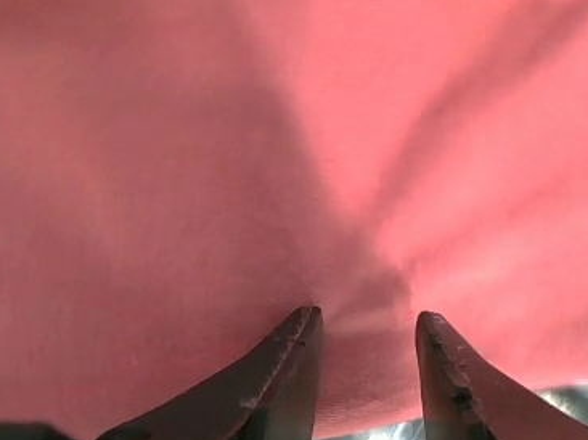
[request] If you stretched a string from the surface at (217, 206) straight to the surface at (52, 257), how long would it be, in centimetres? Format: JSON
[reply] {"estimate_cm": 3.5}
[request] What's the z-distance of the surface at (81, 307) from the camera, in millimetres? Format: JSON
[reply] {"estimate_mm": 138}
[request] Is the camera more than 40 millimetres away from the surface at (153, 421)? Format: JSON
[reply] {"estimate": true}
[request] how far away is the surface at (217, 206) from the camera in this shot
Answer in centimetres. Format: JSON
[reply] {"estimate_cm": 14.2}
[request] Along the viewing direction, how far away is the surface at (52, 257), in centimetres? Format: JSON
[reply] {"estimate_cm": 13.5}
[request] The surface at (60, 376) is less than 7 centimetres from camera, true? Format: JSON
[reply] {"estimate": false}
